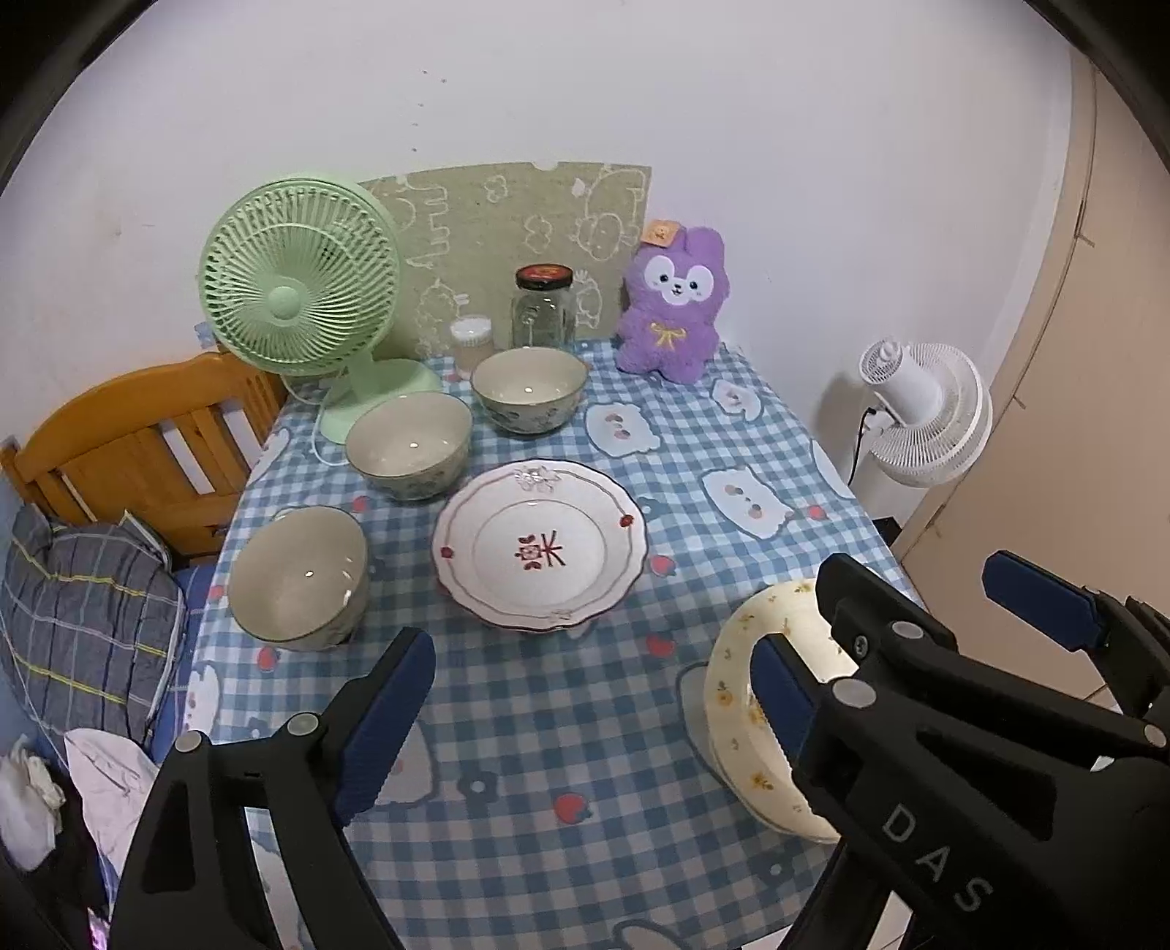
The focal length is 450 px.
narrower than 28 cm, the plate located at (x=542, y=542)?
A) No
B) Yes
B)

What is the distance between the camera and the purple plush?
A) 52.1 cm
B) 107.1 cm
A)

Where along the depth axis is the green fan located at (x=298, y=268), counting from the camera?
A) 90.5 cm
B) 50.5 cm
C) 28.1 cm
C)

